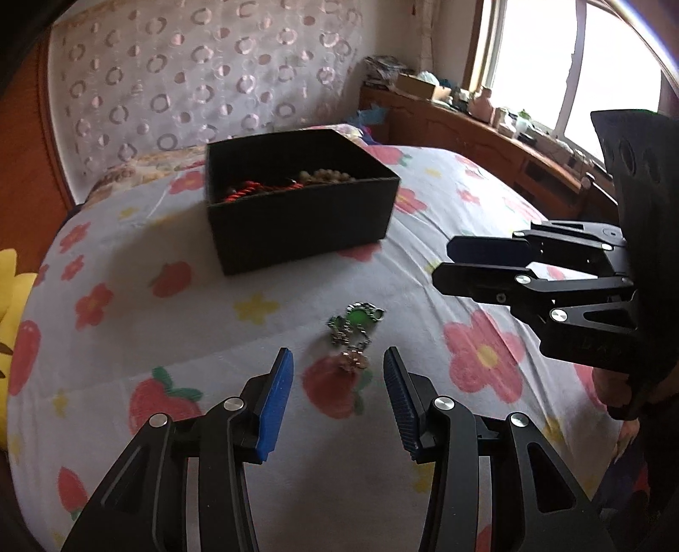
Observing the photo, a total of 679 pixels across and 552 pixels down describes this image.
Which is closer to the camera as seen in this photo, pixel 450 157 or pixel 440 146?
pixel 450 157

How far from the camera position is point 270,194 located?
0.440 feet

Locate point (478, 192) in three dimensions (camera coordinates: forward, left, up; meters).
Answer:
(0.308, -0.193, 0.134)

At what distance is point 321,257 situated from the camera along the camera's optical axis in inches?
7.38

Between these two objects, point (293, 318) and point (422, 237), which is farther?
point (422, 237)

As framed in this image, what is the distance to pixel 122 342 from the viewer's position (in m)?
0.12

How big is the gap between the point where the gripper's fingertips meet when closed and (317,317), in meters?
0.03

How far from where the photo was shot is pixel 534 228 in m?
0.14

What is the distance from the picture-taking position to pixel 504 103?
4.042ft

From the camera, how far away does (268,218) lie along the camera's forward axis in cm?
14.5

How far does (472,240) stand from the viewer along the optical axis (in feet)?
0.47

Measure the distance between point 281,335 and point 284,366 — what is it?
0.136ft

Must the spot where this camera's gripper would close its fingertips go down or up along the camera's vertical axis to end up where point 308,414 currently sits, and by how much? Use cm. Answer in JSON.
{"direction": "down", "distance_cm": 2.6}

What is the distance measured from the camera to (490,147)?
1070 mm

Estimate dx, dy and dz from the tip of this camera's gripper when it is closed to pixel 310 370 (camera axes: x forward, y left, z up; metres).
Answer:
(0.001, 0.015, -0.008)

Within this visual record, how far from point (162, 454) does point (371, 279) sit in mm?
156

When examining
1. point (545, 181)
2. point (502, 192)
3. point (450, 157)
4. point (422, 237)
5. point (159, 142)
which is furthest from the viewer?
point (159, 142)

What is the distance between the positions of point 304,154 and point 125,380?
0.810 feet

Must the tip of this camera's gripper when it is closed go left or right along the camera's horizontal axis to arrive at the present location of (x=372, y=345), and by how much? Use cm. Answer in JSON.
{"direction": "right", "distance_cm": 1.9}

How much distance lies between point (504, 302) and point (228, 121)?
2088mm

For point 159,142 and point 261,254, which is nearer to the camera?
point 261,254

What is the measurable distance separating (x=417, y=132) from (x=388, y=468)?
1856mm

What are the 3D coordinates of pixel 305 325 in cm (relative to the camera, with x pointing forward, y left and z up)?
(14.9, 1.9, -2.1)

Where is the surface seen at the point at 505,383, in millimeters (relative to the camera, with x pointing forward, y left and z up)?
(132, -105, -60)

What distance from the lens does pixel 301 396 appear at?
0.12 m

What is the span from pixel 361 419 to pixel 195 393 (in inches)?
3.40

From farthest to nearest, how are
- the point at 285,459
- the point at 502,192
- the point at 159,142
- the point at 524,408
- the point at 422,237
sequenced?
the point at 159,142, the point at 502,192, the point at 422,237, the point at 524,408, the point at 285,459
